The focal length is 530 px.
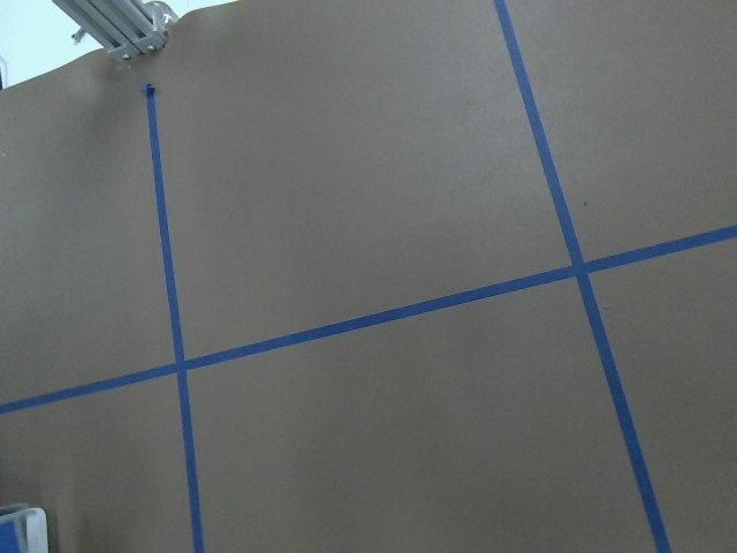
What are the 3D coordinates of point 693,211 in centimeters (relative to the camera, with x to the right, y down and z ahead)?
(28.0, -5.5, 45.9)

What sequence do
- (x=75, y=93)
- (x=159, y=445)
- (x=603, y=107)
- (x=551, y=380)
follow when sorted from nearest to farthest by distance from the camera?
(x=551, y=380) < (x=603, y=107) < (x=159, y=445) < (x=75, y=93)

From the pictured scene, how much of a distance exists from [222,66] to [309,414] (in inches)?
15.78

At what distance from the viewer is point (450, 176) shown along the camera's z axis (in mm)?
517

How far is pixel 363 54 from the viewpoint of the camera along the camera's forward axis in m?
0.57

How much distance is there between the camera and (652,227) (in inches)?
18.26

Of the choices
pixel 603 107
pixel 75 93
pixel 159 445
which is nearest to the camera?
pixel 603 107

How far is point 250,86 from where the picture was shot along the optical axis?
594 millimetres

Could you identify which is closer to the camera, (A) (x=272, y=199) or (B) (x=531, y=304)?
(B) (x=531, y=304)

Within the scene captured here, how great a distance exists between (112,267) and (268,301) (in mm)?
193

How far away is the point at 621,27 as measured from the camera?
509mm

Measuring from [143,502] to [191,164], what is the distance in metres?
0.35

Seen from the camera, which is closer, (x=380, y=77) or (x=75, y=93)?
(x=380, y=77)

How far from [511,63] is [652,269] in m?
0.24

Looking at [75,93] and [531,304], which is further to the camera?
[75,93]

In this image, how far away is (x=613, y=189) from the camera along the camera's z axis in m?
0.48

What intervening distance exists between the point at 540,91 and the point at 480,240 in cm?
15.8

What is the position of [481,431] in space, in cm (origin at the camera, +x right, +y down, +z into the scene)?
(9.7, 13.6, 46.1)

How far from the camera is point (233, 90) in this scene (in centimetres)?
59.8

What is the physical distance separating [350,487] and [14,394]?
0.39m

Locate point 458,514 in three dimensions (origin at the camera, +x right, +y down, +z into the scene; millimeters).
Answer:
(75, 203, 451)

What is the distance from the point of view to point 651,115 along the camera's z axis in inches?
19.08

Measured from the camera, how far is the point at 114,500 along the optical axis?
527mm
